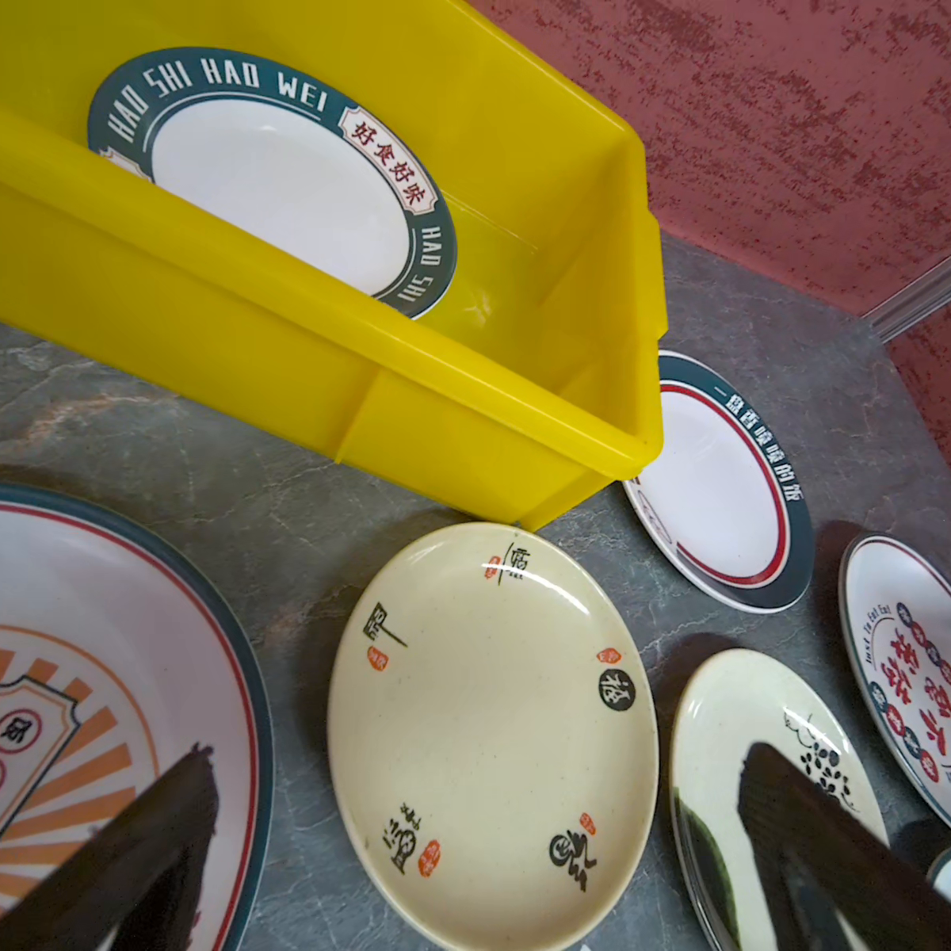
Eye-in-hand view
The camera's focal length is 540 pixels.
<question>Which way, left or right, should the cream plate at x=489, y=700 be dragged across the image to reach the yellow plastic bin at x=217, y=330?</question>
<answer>left</answer>
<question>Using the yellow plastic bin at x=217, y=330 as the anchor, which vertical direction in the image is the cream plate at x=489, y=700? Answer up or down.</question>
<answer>down</answer>
